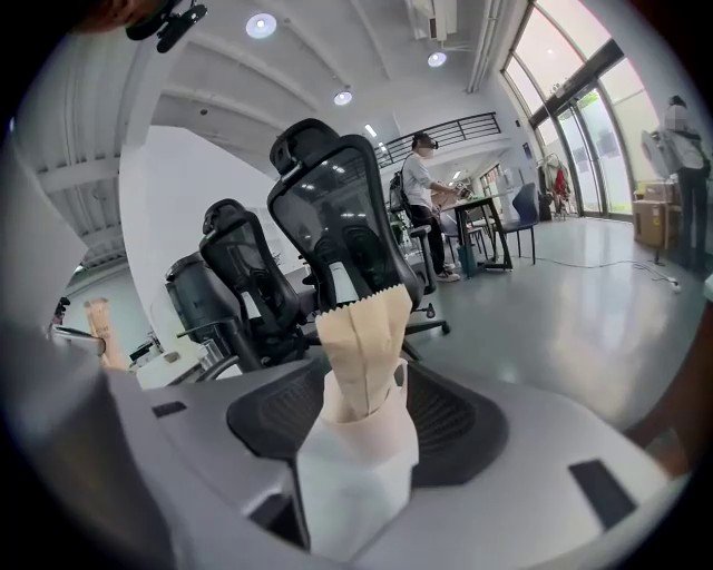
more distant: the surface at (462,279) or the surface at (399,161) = The surface at (399,161)
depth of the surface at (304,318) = 3.1 ft
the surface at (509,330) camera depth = 2.4 ft
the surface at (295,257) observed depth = 10.2 ft
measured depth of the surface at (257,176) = 9.6 ft
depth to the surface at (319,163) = 1.5 ft
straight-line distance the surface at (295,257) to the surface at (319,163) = 9.5 ft
